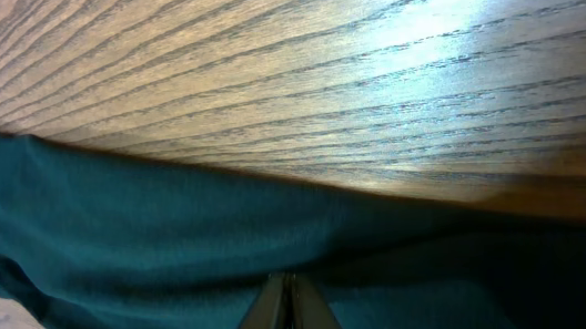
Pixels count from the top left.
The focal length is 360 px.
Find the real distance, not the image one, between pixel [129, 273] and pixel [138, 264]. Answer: About 0.01 metres.
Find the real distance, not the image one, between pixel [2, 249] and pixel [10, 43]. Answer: About 0.15 metres.
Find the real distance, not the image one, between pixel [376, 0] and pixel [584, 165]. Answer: About 0.07 metres.
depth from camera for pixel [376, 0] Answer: About 0.10 metres.
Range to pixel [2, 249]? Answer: About 0.27 metres.
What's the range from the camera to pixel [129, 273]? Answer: About 0.18 metres.
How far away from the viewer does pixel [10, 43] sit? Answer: About 0.21 metres.
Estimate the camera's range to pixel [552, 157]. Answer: About 0.09 metres.
